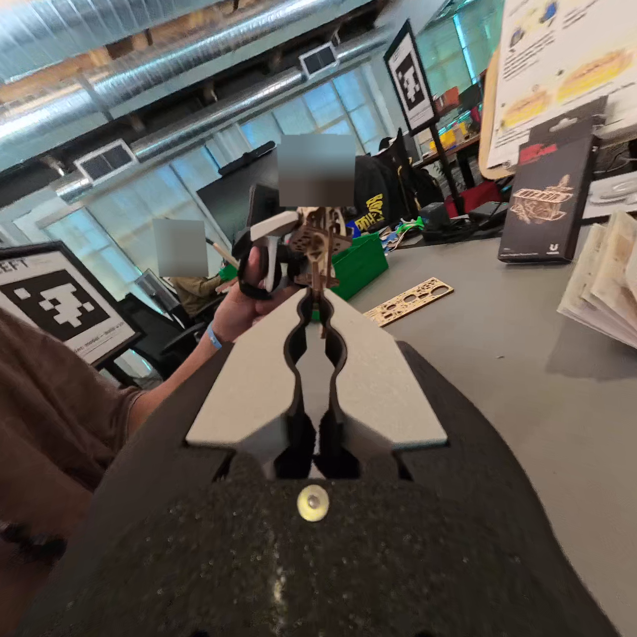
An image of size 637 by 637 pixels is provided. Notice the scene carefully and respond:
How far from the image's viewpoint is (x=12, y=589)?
0.215 meters

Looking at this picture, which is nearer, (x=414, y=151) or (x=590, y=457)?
(x=590, y=457)

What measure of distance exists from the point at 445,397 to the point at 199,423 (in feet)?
0.217

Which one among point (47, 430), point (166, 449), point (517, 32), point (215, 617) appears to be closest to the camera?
point (215, 617)

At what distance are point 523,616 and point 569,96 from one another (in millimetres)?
615

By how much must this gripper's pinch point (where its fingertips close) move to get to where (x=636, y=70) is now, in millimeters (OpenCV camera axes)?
(394, -292, 178)

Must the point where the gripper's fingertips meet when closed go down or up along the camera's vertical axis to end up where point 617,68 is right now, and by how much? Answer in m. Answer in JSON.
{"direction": "up", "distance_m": 0.308}

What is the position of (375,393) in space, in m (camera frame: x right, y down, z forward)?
(0.016, 0.021, 0.076)

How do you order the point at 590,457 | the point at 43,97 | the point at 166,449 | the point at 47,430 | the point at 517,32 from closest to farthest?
the point at 166,449
the point at 590,457
the point at 47,430
the point at 517,32
the point at 43,97

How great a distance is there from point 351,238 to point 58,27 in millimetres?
3301

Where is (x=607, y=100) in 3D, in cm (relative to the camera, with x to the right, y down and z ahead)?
(38.4, -28.9, 35.5)

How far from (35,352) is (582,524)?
21.85 inches

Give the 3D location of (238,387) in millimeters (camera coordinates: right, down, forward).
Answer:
(-23, 20, 78)

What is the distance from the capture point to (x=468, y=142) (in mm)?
2244

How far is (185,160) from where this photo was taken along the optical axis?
471.2 cm

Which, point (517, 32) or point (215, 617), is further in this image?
point (517, 32)

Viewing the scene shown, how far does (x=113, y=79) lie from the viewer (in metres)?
2.584

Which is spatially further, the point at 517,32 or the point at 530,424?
the point at 517,32

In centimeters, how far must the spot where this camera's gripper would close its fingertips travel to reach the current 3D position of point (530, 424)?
22.7

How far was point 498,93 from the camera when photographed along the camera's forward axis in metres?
0.488

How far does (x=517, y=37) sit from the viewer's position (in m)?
0.451

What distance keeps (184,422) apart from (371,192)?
149.5 centimetres

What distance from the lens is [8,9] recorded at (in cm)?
174.2

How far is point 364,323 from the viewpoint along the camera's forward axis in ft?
0.345

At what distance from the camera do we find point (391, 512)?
48 mm

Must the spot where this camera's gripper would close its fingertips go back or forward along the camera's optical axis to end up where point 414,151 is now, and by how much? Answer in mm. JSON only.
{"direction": "forward", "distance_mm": 2359}
